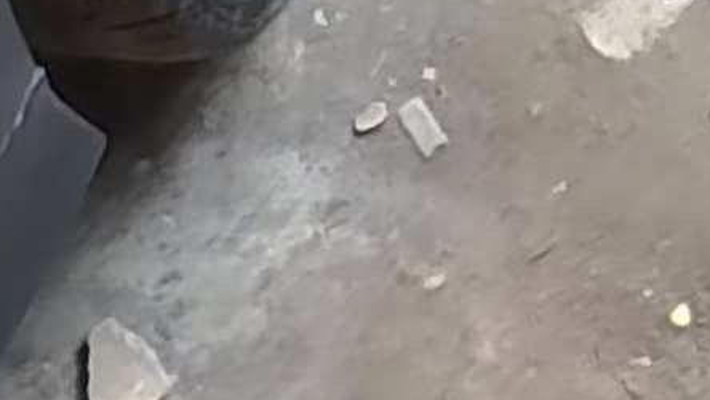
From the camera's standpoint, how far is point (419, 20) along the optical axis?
0.809m

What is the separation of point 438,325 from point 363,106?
0.154 meters

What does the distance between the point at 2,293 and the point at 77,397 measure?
27.7 cm

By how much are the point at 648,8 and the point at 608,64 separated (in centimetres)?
5.1

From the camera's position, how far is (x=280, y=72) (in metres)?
0.800

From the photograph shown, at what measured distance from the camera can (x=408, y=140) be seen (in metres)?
0.789

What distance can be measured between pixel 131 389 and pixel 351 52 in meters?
0.259

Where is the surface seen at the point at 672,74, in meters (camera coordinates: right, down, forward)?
(0.212, -0.084, 0.794)

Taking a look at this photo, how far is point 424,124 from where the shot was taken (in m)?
0.790

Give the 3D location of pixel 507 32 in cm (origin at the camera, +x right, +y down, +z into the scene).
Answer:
(10.2, -11.2, 80.1)

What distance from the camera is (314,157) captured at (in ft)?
2.594

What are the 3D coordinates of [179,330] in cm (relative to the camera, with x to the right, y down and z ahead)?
(-11.0, 8.2, 76.2)

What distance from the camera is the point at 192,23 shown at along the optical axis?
0.524 metres

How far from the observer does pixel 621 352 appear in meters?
0.754

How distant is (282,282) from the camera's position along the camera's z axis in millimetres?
762

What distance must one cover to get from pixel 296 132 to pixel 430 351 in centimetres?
16.9

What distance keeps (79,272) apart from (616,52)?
37.8 centimetres

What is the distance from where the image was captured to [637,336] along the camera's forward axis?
757mm
